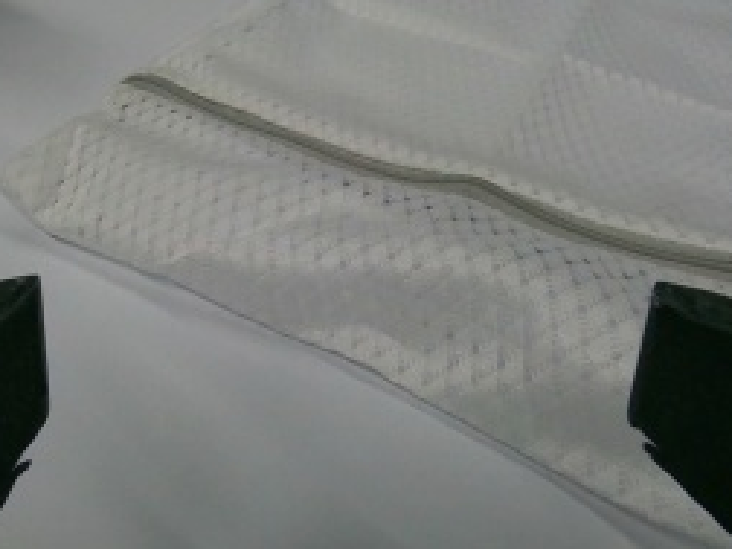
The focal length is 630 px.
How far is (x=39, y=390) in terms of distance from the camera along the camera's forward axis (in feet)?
0.266

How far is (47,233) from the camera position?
182mm

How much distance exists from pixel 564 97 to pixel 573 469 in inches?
6.02

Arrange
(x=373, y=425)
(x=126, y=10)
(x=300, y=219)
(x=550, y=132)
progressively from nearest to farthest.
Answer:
(x=373, y=425) → (x=300, y=219) → (x=550, y=132) → (x=126, y=10)

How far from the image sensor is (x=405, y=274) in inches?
6.96

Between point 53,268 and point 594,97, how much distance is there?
204 mm

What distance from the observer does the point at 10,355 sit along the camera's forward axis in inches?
2.87

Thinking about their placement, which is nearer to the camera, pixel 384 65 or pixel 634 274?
pixel 634 274

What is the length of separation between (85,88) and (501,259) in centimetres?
17.4

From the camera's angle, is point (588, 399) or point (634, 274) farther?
point (634, 274)

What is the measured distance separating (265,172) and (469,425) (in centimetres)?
9.5

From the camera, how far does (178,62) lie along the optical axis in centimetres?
25.1

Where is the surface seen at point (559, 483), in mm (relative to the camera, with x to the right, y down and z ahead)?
(41, 46, 147)

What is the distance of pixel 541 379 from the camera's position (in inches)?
6.39

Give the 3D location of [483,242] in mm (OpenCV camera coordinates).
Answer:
(33, -10, 191)

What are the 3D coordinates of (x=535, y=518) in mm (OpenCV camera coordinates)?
(35, 51, 141)

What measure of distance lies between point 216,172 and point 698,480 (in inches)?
5.71

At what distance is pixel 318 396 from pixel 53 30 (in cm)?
22.4

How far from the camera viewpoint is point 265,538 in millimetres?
132

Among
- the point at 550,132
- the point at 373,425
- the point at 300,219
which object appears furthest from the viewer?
the point at 550,132

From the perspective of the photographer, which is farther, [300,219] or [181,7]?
[181,7]

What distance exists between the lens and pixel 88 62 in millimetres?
252

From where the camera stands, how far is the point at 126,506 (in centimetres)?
13.3
